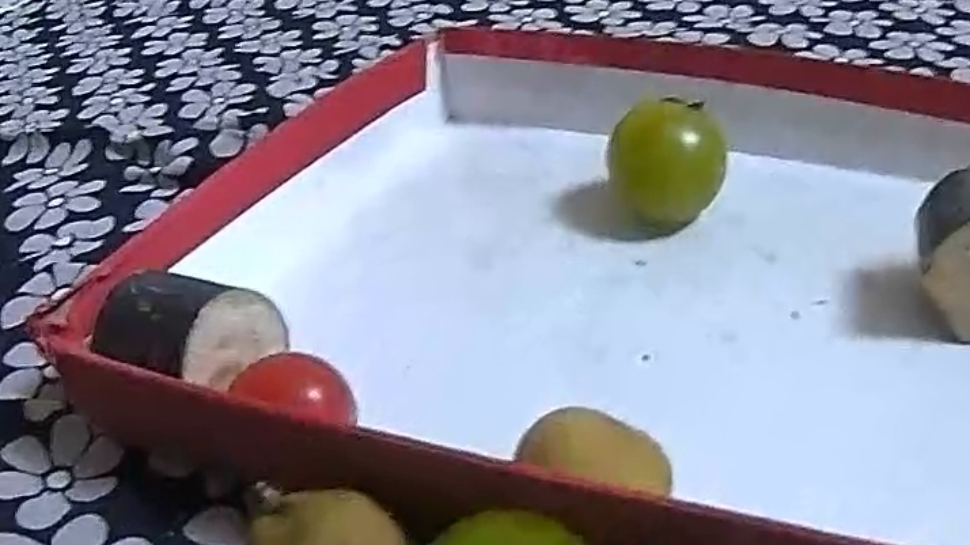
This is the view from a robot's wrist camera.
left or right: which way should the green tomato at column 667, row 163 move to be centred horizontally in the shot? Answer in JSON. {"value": "left"}
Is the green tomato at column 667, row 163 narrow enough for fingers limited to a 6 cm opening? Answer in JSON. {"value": true}
